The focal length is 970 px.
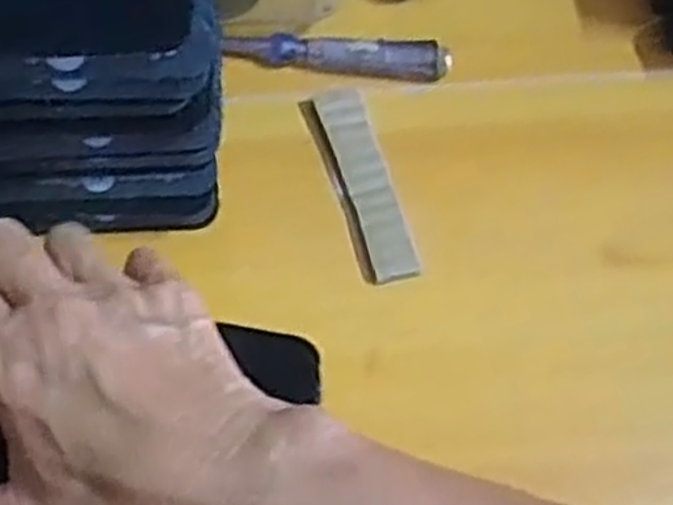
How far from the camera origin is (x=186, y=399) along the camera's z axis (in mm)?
280

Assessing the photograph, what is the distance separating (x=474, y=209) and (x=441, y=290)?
0.037 metres

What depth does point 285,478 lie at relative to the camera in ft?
0.859

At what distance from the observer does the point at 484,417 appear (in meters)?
0.358

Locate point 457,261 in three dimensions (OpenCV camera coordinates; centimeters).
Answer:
(4.6, 0.3, 37.7)

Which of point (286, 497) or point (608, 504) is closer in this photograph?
point (286, 497)

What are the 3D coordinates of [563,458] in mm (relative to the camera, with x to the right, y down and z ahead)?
(82, 75, 359)

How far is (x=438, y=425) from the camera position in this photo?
0.354 m

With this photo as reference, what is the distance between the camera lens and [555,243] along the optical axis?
391 mm

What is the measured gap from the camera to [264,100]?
40.5 cm

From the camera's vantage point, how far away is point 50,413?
28.1cm

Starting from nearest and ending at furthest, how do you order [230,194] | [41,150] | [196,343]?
1. [196,343]
2. [41,150]
3. [230,194]

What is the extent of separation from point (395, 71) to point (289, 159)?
5.9cm

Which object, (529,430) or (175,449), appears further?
(529,430)

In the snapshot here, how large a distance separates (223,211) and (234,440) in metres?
0.132

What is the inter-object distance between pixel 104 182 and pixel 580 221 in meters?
0.190

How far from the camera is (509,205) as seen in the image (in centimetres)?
38.9

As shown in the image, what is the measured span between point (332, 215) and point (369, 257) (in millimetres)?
26

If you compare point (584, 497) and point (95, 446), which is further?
point (584, 497)

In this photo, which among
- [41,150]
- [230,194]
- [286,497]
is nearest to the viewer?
[286,497]

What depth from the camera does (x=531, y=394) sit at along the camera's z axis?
36.5cm

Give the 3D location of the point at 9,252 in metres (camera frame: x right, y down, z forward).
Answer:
(-0.108, 0.000, 0.314)

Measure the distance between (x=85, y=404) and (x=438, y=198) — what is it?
167 millimetres
